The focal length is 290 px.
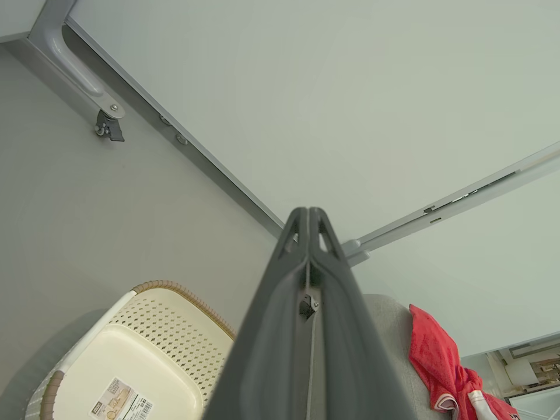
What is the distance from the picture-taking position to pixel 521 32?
0.528 m

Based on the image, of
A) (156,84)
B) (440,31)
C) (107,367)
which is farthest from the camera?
(156,84)

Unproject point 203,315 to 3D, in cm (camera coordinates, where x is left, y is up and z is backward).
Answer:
(12.4, -17.3, -47.9)

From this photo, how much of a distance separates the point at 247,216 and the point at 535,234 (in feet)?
3.025

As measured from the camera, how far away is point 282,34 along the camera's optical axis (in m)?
0.590

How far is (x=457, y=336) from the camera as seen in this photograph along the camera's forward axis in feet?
4.056

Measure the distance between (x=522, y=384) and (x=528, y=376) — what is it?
15.4cm

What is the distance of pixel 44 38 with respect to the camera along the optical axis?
0.514 m

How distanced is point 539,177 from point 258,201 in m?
0.799

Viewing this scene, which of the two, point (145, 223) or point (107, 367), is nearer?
point (107, 367)

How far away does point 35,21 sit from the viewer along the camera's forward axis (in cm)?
50.0

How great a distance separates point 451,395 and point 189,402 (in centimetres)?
47.0

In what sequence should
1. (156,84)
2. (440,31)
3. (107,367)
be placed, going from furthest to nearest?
(156,84) → (440,31) → (107,367)

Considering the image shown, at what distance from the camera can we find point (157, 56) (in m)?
0.646

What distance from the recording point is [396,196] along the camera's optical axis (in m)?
0.819

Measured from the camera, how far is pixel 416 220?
0.870 m

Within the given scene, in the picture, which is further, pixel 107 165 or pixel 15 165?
pixel 107 165

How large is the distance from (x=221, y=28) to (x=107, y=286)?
555mm

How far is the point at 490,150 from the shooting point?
699 millimetres

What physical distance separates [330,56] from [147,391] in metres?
0.723

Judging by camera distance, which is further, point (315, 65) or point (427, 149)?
point (427, 149)

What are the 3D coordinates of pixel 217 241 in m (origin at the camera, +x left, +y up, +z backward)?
(0.163, -0.084, -0.778)

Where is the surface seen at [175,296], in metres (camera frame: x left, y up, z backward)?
(0.162, -0.134, -0.458)
